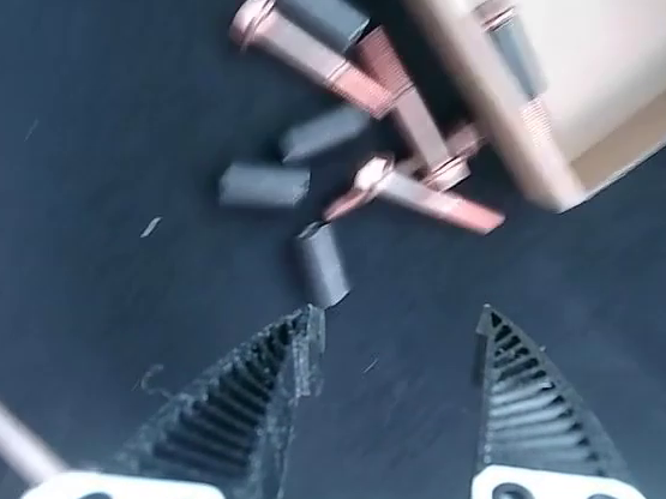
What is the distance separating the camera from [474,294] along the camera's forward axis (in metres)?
0.27

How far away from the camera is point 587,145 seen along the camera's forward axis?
257 mm

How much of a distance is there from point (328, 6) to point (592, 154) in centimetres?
14.0

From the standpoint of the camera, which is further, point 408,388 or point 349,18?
point 408,388

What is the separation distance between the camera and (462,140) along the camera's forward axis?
24.1 centimetres

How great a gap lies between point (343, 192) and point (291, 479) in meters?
0.15

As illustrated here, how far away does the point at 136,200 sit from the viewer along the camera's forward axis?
24.9 cm

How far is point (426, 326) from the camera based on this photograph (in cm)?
26.8

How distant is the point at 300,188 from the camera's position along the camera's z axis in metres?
0.24

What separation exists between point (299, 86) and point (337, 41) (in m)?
0.03

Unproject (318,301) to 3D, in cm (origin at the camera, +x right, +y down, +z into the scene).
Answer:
(-0.7, 2.5, 26.2)

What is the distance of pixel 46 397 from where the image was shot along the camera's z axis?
269 millimetres

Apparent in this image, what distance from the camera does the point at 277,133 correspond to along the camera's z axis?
0.25 metres

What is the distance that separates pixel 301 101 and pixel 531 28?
111mm

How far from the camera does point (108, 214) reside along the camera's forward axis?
24.9cm

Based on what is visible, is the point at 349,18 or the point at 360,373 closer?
the point at 349,18

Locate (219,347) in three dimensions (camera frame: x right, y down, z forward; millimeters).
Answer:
(-55, 47, 266)

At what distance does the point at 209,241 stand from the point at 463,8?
148 millimetres

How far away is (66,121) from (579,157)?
0.770ft

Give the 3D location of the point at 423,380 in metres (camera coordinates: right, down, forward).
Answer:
(0.046, 0.067, 0.274)
